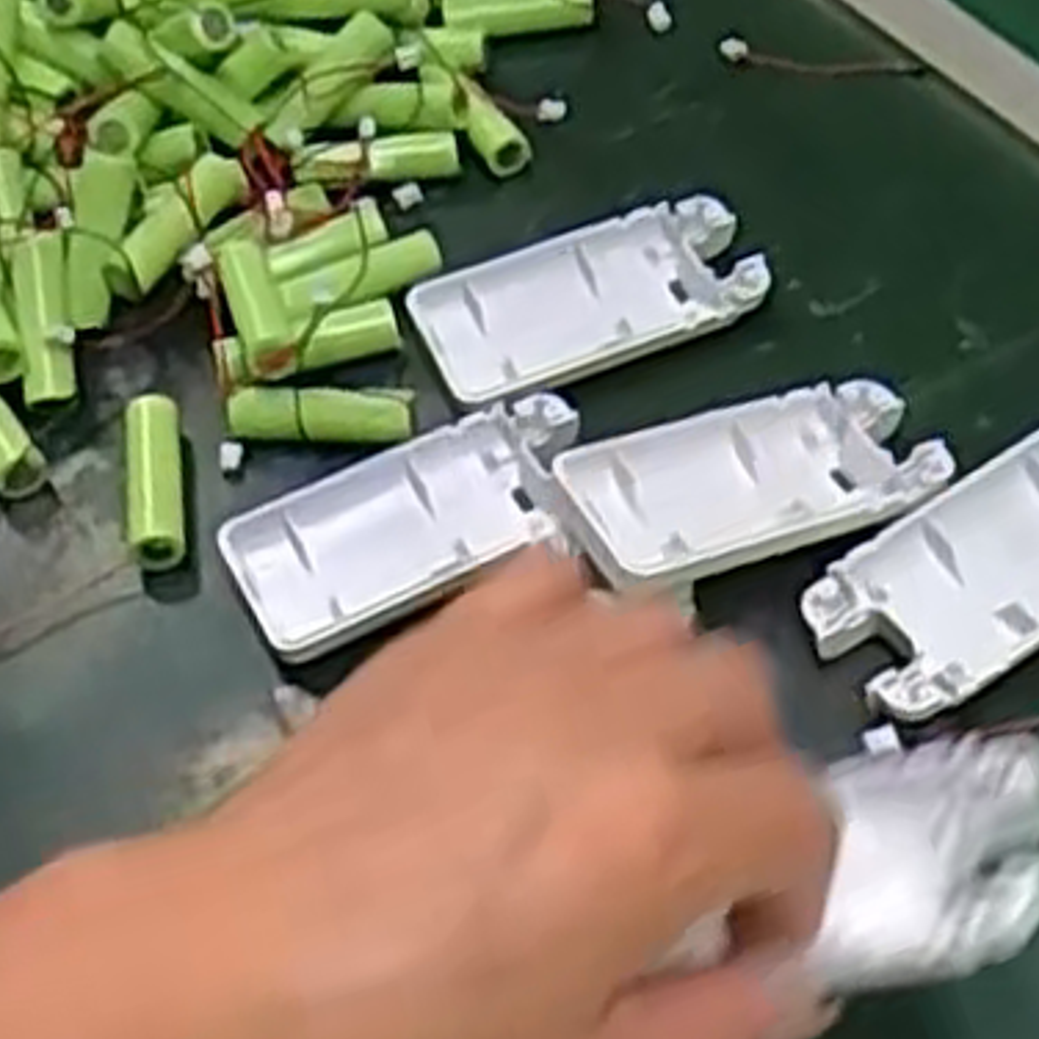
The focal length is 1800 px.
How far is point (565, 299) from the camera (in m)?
0.488
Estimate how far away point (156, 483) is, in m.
0.456
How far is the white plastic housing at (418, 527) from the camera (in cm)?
45.1
